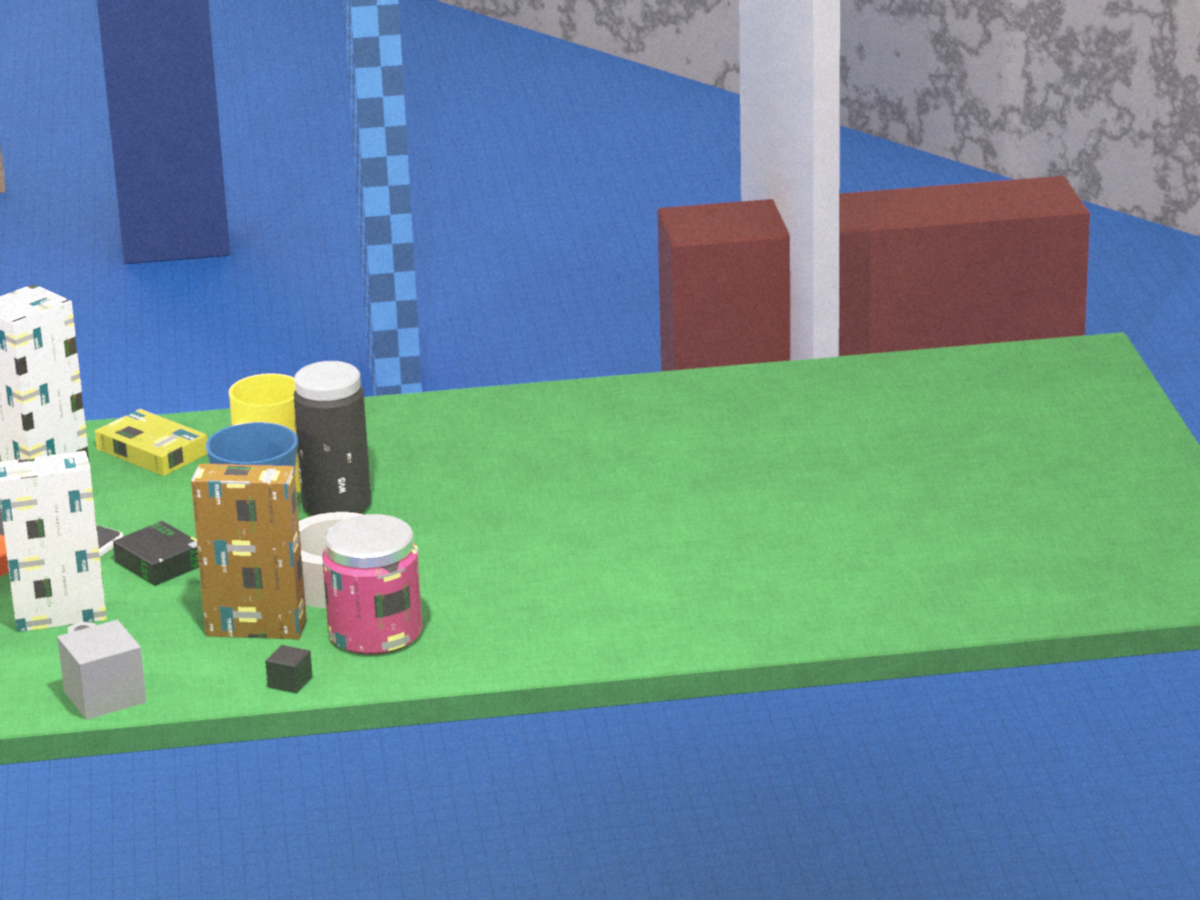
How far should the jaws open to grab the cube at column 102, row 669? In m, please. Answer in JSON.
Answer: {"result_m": 0.08}
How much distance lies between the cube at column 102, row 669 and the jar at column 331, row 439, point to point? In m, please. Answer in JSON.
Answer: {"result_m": 0.40}
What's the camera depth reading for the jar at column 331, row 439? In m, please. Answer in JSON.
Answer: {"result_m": 3.23}
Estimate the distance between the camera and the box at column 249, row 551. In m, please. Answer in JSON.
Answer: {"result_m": 3.03}
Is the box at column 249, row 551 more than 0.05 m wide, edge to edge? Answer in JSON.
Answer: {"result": true}
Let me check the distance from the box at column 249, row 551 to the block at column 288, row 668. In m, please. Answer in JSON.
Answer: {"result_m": 0.13}
